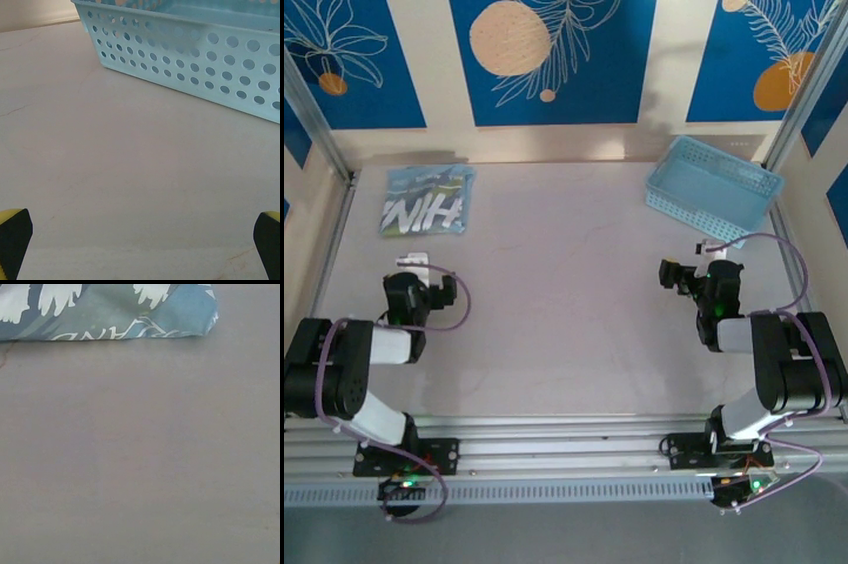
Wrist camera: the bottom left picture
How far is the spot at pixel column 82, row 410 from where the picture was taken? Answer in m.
0.198 m or so.
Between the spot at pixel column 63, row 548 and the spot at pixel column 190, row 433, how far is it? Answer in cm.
About 8.0 cm.
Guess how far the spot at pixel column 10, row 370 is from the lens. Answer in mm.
About 215 mm.
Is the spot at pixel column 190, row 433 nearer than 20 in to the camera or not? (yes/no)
Yes.
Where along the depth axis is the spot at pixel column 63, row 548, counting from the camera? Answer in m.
About 0.151 m from the camera.
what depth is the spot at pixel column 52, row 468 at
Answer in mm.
The depth is 175 mm.
